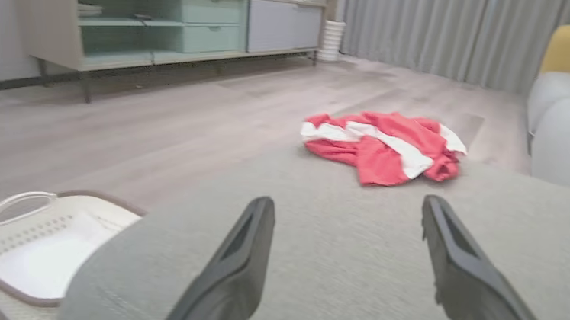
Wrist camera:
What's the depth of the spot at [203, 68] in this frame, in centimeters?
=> 258
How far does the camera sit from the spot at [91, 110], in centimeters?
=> 167
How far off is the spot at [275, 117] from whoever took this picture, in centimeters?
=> 183
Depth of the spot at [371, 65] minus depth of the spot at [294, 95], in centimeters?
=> 141
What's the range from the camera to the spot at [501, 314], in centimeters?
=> 6
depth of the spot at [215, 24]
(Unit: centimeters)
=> 217
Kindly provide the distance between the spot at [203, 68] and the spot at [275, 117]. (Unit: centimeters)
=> 97
